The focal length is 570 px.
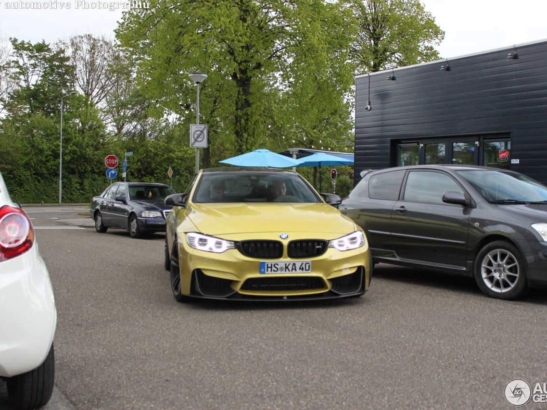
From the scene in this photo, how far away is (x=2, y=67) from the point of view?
3506 cm

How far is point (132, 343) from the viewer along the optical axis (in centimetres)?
427

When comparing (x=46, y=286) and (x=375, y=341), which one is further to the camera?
(x=375, y=341)

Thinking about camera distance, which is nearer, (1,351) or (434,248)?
(1,351)

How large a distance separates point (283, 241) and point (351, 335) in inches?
46.1

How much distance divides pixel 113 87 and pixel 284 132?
62.9ft

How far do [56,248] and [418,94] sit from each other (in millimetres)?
10942

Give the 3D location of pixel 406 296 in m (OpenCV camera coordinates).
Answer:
(1.45, 1.00, 6.29)

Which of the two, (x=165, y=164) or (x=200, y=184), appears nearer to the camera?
(x=200, y=184)

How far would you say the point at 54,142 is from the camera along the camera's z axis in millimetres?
40639

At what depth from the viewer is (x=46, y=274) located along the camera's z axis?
10.3 feet

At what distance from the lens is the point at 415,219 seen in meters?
7.22

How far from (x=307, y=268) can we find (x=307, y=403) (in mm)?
2284

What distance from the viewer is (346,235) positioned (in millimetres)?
5579

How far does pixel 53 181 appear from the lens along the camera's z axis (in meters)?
40.9

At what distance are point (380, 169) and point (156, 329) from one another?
4.57m

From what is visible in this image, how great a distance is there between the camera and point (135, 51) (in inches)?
1214

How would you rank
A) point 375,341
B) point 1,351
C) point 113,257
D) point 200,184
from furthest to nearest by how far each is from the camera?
point 113,257 → point 200,184 → point 375,341 → point 1,351

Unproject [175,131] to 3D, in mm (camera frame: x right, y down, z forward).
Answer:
(-7595, -5723, 44542)

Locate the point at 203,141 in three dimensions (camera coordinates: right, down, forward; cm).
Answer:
(-219, -200, 1788)

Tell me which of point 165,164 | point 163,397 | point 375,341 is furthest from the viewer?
point 165,164

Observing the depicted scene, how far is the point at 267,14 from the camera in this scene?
2569 centimetres

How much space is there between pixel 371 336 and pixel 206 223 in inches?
76.3
